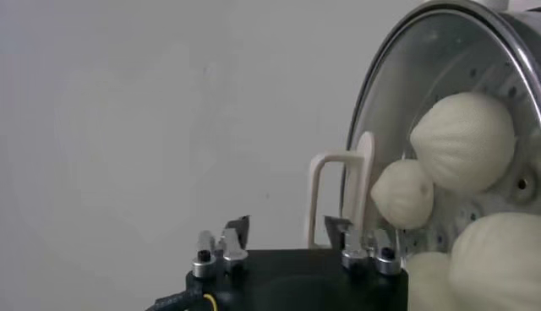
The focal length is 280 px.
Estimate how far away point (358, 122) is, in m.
0.326
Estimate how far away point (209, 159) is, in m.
0.532
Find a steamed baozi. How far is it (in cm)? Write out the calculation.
Pixel: (462, 134)
Edges: (439, 101), (493, 181)
Span in the image = sqrt((493 - 439)^2 + (181 - 101)^2) = 97 px
Real span: about 7.0 cm
Distance = focal length * real span / span in the image = 280 * 7.0 / 97 = 20.2 cm
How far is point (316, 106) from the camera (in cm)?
51.9
